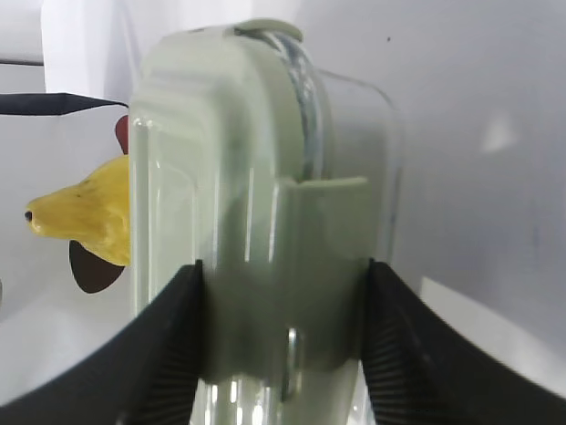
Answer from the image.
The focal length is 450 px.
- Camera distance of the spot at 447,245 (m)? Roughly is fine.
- 0.13 metres
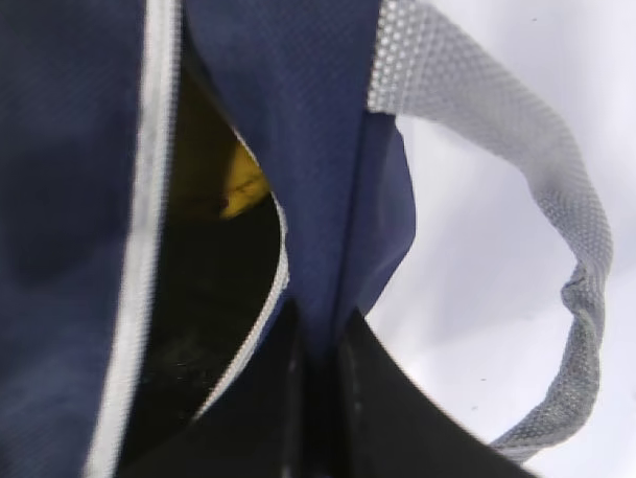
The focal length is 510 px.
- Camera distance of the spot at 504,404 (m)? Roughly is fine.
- 0.32 metres
